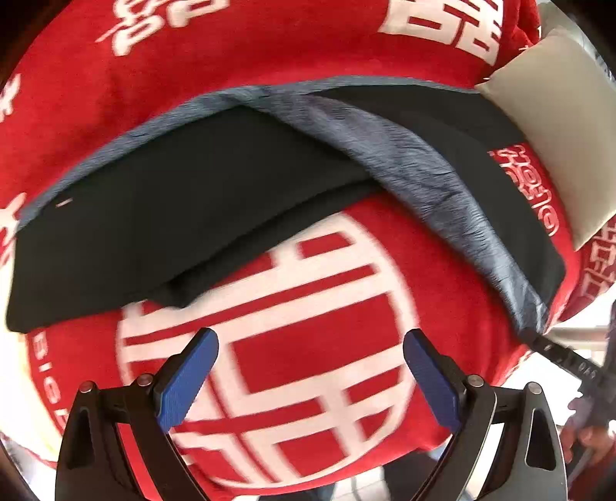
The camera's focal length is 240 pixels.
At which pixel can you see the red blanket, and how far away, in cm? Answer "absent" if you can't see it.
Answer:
346,347, 16.1 cm
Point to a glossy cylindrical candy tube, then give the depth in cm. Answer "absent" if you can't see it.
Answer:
absent
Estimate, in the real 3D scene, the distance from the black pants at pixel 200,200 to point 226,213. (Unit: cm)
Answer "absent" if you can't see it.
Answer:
2.9 cm
